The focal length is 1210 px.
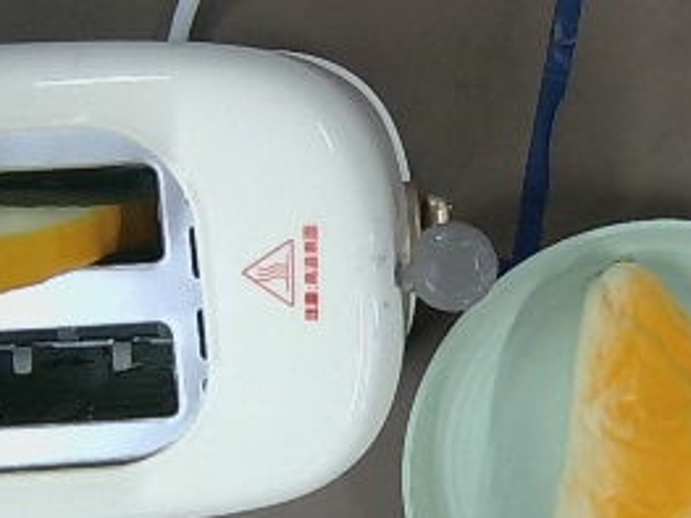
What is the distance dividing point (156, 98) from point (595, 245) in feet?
0.67

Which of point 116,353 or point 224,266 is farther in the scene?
point 116,353

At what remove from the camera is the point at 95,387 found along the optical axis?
1.210ft

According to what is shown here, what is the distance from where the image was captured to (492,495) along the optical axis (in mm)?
484

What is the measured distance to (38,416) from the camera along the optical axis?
0.35 meters

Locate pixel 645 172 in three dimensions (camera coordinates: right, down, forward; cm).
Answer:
(11.7, -3.4, 46.9)

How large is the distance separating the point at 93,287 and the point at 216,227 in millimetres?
38

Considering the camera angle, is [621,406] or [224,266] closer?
[224,266]

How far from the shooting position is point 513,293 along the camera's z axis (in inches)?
18.29

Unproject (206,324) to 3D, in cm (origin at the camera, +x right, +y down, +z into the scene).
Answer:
(-3.7, 1.8, 32.7)

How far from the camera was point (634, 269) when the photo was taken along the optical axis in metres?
0.45

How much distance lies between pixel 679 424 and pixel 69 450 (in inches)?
8.61

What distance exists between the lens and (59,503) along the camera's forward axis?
1.097ft

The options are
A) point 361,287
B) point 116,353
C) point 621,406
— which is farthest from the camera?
point 621,406

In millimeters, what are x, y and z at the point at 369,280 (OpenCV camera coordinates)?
(6, 6, 324)

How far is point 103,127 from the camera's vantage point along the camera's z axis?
1.055 feet

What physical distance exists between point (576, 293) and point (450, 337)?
5.3 cm

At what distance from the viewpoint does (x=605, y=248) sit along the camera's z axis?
461mm

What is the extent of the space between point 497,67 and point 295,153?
0.17m

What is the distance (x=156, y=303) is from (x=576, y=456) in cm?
19.2

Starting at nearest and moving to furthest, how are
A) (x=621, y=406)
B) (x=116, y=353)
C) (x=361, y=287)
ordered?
(x=361, y=287) < (x=116, y=353) < (x=621, y=406)

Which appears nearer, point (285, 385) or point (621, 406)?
point (285, 385)

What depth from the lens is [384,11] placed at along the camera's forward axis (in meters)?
0.47
